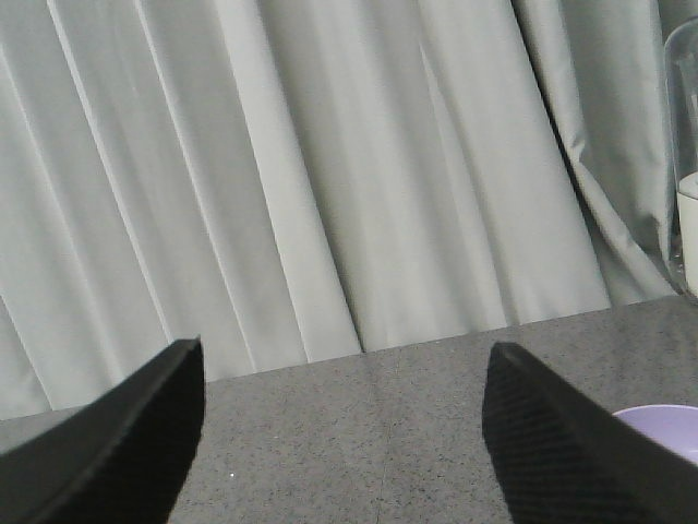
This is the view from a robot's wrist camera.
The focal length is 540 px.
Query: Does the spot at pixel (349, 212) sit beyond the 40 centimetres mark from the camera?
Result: yep
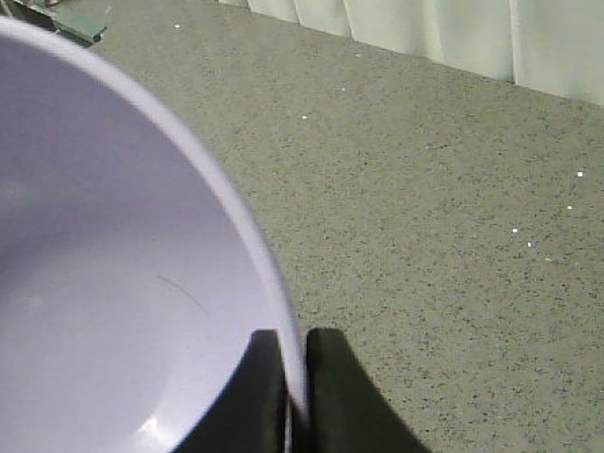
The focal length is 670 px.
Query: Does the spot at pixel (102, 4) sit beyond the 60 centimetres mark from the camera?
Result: yep
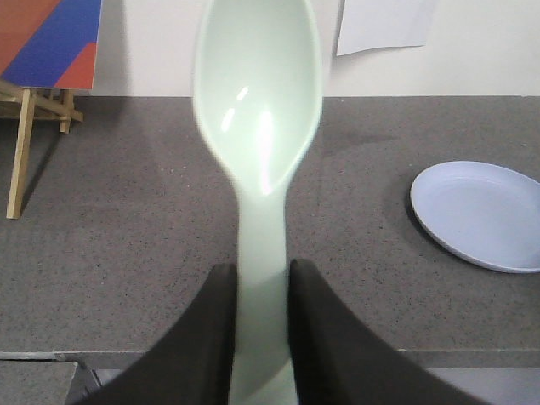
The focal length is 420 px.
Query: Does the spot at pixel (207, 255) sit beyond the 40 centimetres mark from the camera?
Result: yep
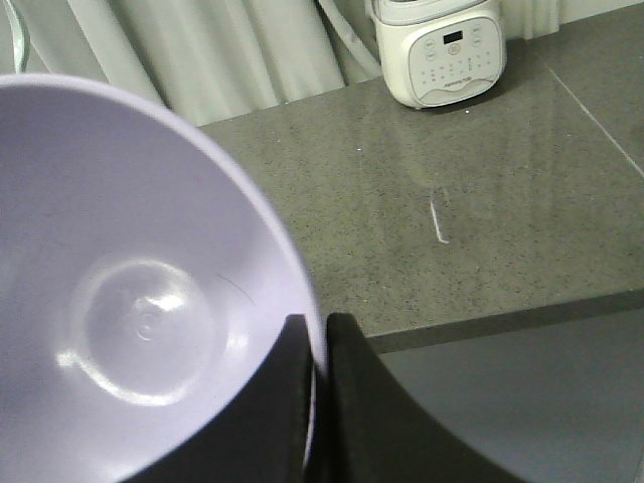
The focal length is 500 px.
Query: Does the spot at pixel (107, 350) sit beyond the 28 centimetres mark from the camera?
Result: nope
